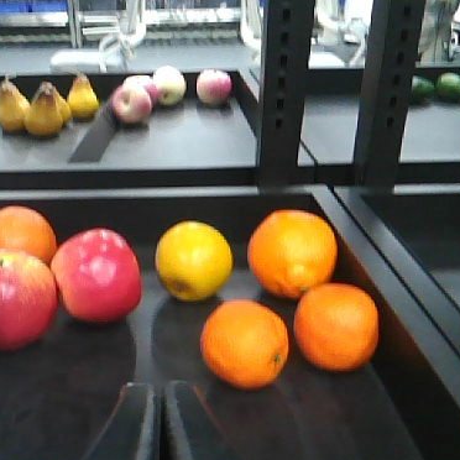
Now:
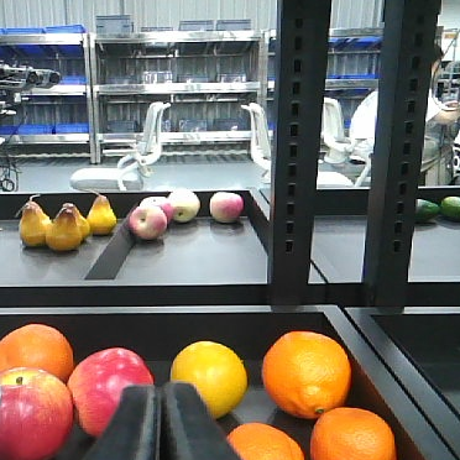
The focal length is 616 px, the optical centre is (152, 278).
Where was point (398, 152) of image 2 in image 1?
[398, 14]
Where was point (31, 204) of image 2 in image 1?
[7, 85]
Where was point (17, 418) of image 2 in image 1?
[0, 300]
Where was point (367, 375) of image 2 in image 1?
[354, 253]
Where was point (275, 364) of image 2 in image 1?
[261, 244]
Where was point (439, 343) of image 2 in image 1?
[427, 222]
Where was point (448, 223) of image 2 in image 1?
[442, 103]
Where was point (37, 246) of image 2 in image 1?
[16, 131]
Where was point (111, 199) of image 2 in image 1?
[93, 80]
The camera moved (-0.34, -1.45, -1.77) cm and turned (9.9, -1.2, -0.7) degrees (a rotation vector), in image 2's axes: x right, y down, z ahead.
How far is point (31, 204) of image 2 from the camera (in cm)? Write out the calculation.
In image 1: (7, 85)
Lens distortion: small
Corrected for the turn = (7, 85) rotated by (-9.9, 1.2, 0.7) degrees = (27, 196)
Disparity in y = 196 - 204 = -8 px, too small to triangulate
Depth by eye ≈ 134.9 cm
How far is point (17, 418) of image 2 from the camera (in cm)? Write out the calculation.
In image 1: (0, 300)
Lens distortion: small
Corrected for the turn = (0, 300) rotated by (-9.9, 1.2, 0.7) degrees = (10, 406)
Disparity in y = 406 - 418 = -12 px
Pixels from centre = 406 - 278 = 128 px
Depth = (focal length × move down - pixels from centre × move ahead) / disparity = (616 × (-1.45) - 128 × (-1.77)) / (-12) = (-893.2 - (-226.56)) / (-12) = -666.64 / (-12) = 55.6 cm
